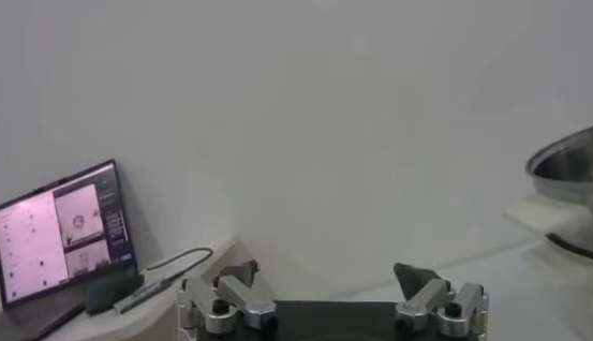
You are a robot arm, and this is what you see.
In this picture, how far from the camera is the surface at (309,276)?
775 millimetres

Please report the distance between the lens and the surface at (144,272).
707 millimetres

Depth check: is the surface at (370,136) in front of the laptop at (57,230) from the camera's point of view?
yes

